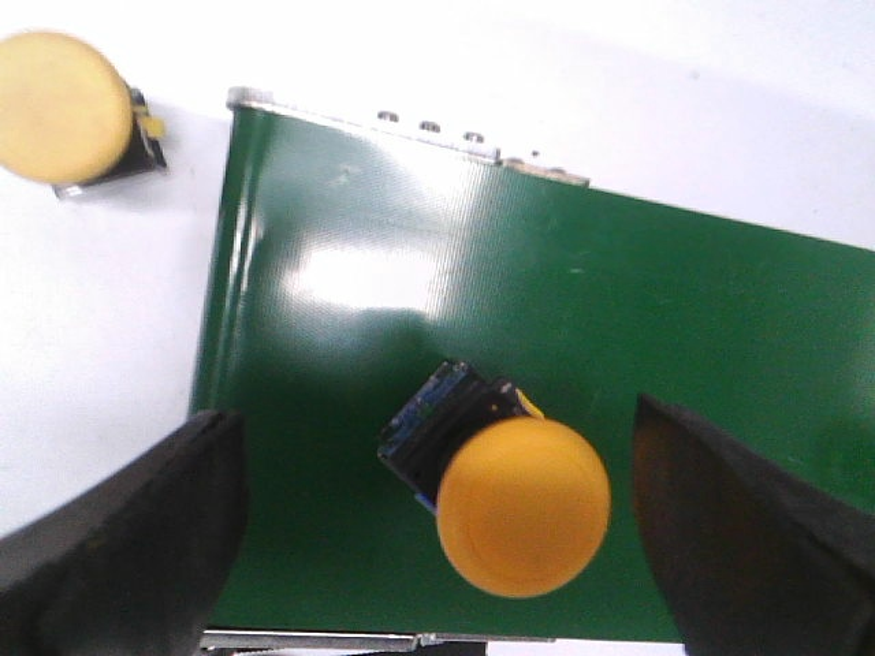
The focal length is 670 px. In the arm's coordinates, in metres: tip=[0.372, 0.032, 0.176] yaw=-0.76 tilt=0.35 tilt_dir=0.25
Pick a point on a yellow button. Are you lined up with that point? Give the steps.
Yellow button: at (509, 495)
Where the gripper would land: (371, 386)
Gap right in the picture: about 0.018 m
Gap up in the picture: about -0.005 m
Picture right, in the arm's axes = (cos(yaw), sin(yaw)) = (cos(-0.76), sin(-0.76)) = (0.725, -0.689)
Picture up, in the arm's axes = (-sin(yaw), cos(yaw)) = (0.689, 0.725)
Move = gap right * picture right + gap up * picture up = 0.018 * (0.725, -0.689) + (-0.005) * (0.689, 0.725) = (0.010, -0.016) m
Goal = tip + move = (0.372, 0.032) + (0.010, -0.016) = (0.382, 0.016) m
Length of the move = sqrt(0.010^2 + (-0.016)^2) = 0.019 m
Lined up (within 0.02 m)? 0.019 < 0.02, so yes
